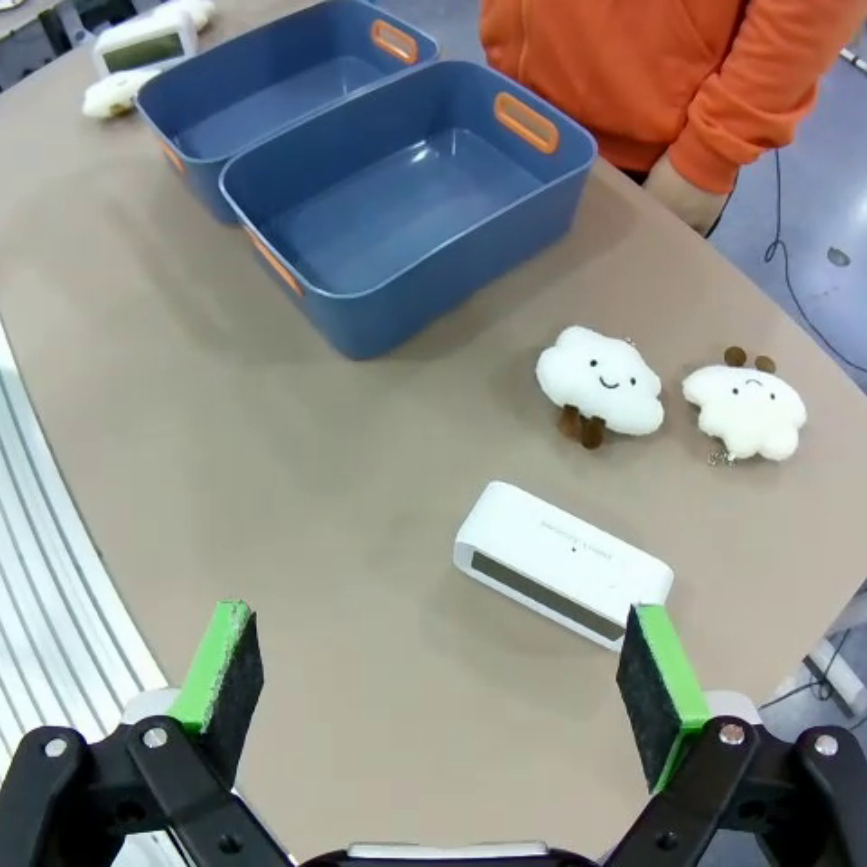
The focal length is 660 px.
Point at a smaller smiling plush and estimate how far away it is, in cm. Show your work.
Location: (593, 374)
Edge pixels: (574, 327), (622, 431)
Size in the image = sqrt((622 - 574)**2 + (431 - 327)**2) = 115 px
True size ~ 8.7 cm
Distance from the camera = focal length * true size / size in the image = 660 * 8.7 / 115 = 49.9 cm
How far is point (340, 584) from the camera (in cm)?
45.3
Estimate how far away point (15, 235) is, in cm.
62.1
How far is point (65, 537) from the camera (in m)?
0.628
